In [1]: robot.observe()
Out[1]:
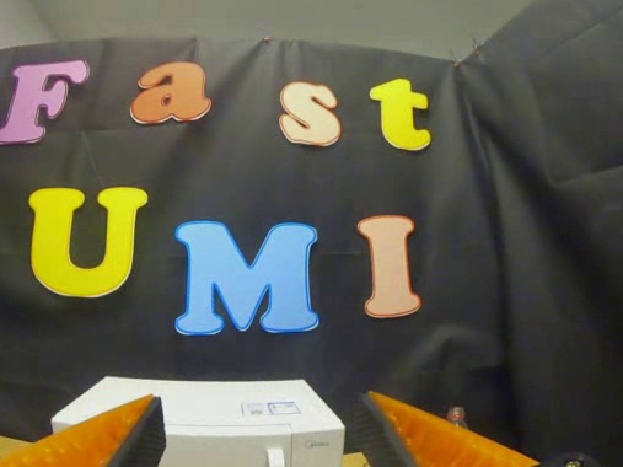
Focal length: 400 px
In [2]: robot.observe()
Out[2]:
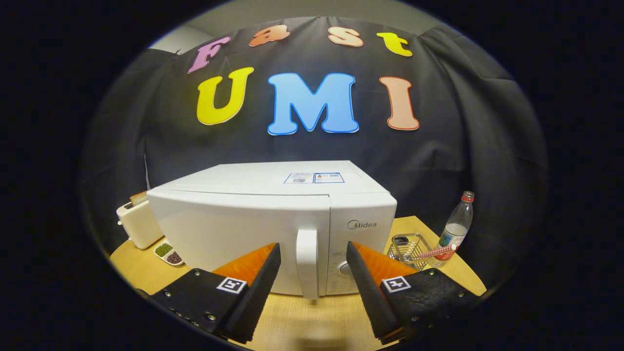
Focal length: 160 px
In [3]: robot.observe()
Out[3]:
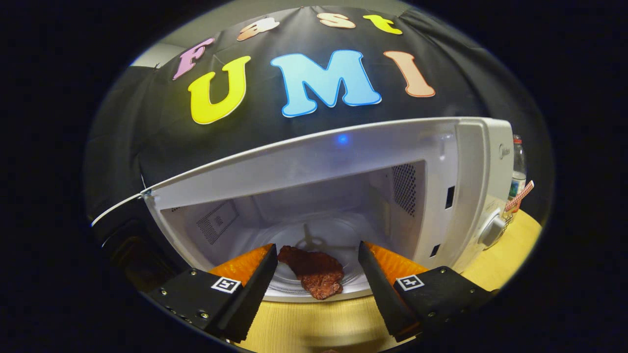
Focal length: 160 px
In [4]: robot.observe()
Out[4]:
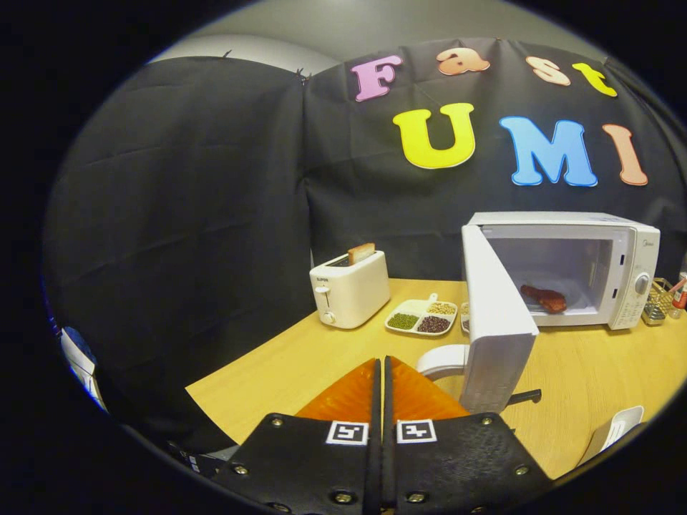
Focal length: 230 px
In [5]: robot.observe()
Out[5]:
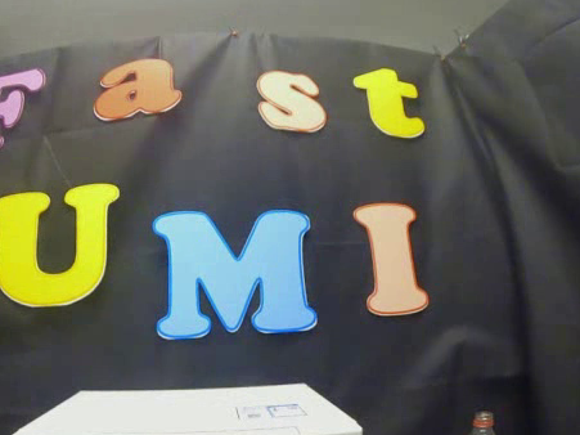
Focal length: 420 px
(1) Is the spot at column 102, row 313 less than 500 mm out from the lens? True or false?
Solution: false
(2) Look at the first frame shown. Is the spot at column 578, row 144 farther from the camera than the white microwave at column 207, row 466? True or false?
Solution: true
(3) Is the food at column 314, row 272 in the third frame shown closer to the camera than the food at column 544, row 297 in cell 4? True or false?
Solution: true
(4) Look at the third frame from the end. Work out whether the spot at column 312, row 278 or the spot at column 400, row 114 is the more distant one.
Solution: the spot at column 400, row 114
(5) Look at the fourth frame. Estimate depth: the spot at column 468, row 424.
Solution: 52 mm
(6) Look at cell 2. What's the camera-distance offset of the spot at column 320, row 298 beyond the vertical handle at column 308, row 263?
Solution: 76 mm
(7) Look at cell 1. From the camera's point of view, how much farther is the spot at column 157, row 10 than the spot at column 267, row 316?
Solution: 1077 mm
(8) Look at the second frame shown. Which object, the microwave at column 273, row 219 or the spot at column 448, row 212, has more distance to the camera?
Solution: the spot at column 448, row 212
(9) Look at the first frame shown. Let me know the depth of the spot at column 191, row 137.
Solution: 1001 mm
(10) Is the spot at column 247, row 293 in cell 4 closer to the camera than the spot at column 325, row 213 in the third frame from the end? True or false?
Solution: false
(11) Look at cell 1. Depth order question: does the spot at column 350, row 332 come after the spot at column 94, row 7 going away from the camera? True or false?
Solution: false
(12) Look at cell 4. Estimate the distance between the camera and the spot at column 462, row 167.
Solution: 679 mm
